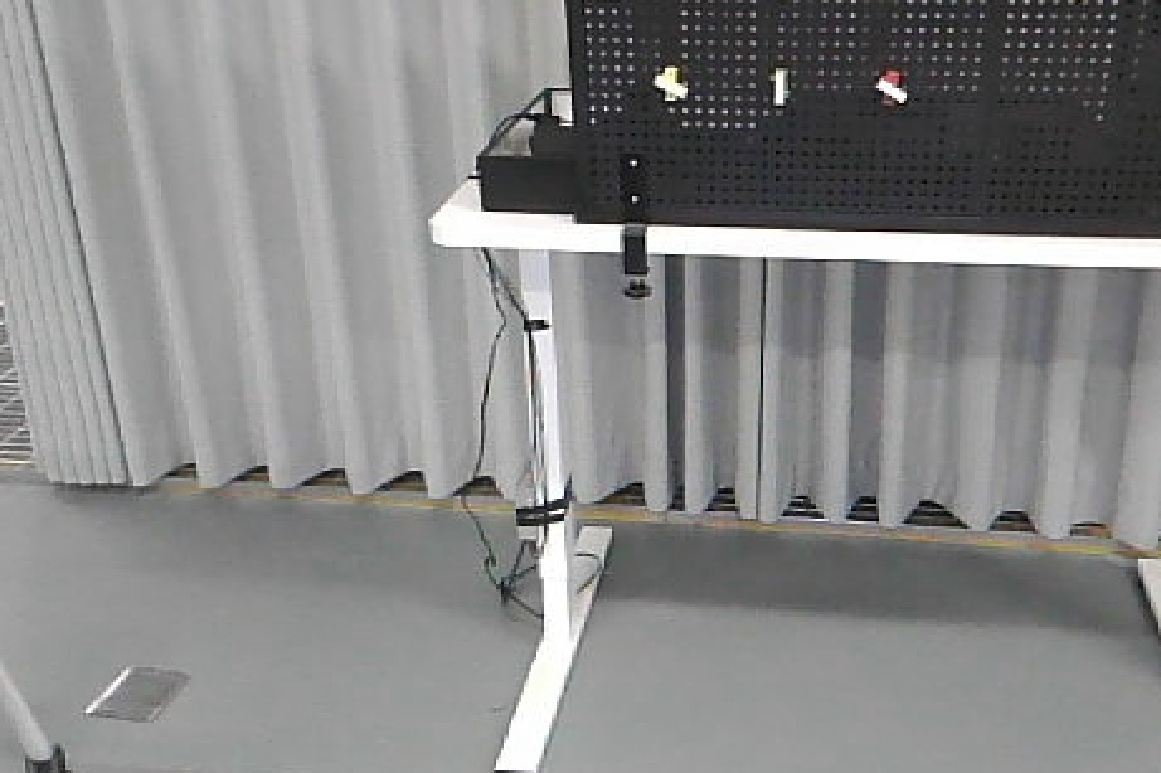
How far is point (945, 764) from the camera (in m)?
1.88
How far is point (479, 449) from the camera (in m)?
2.45
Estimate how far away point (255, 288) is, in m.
2.42
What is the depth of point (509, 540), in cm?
247.8
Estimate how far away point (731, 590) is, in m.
2.27
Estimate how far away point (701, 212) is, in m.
1.48
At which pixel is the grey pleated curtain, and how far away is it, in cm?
(243, 69), 225.1 cm
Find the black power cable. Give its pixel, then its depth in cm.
(504, 308), 228.4 cm
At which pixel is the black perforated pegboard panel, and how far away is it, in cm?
(1023, 23), 138.4 cm
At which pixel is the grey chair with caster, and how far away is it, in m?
(46, 761), 1.809 m
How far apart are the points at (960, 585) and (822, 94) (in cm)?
118.3
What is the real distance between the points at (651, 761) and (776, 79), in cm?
102.8
